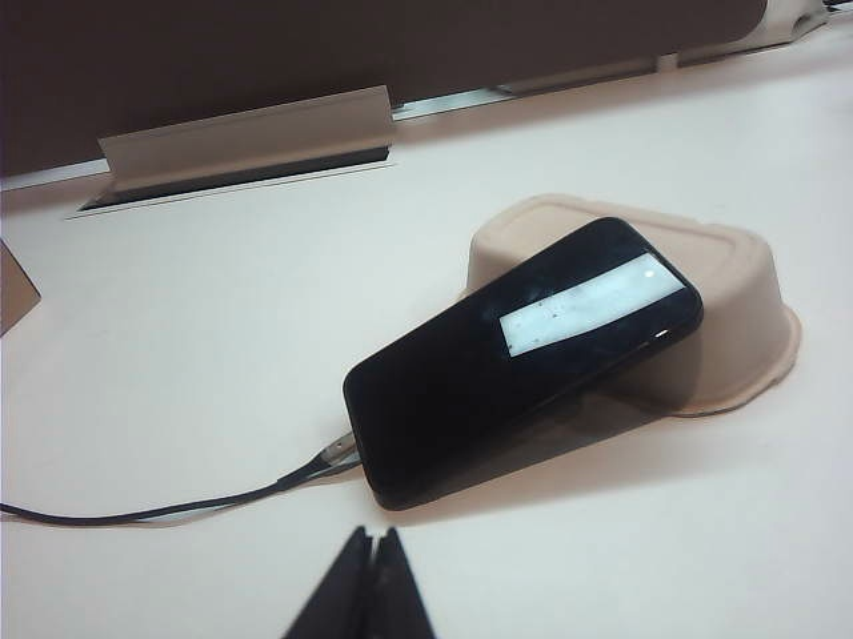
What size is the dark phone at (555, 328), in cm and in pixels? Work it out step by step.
Actual span ≈ 16.0 cm
Edges: (360, 451), (665, 260)
Span in pixels = √((665 − 360)² + (451 − 260)²) = 360 px
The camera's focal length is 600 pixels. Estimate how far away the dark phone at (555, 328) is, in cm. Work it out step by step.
Depth = focal length × actual span / span in pixels = 600 × 16.0 / 360 = 26.7 cm
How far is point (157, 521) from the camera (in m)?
0.288
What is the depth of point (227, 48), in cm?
70.3
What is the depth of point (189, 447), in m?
0.327
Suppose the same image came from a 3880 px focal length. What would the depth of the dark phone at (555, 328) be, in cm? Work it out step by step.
Depth = focal length × actual span / span in pixels = 3880 × 16.0 / 360 = 172.4 cm
